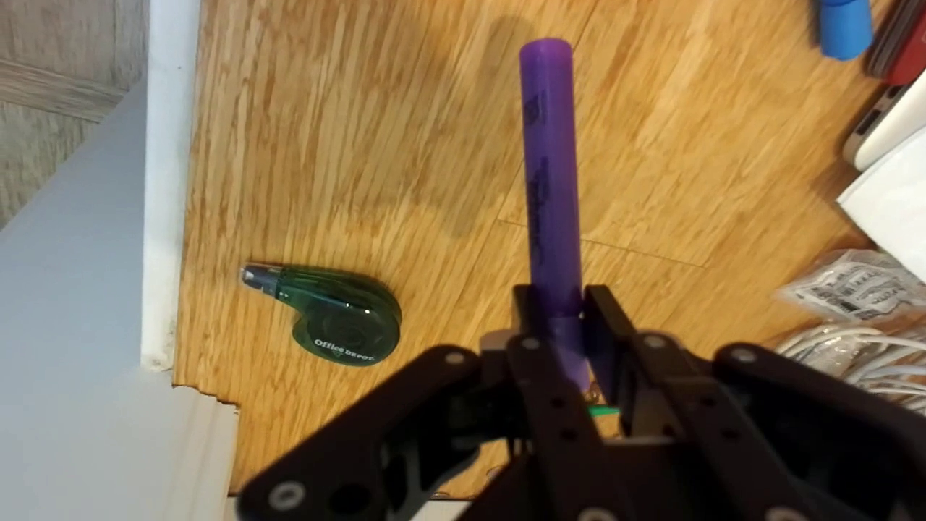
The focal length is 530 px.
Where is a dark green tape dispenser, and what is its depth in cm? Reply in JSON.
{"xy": [339, 315], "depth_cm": 26.1}
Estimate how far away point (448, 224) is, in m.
0.27
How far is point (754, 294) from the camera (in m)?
0.33
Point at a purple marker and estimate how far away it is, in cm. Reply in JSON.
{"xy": [553, 167], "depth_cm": 16.5}
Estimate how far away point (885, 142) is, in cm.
25.8
